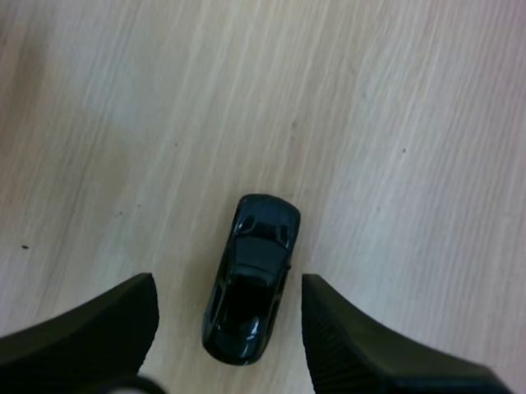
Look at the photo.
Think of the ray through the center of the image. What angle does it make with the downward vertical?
3 deg
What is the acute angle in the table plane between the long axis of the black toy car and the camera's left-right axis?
74 deg
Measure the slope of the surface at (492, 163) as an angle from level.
0 deg
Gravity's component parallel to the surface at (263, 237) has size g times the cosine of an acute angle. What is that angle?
76 deg
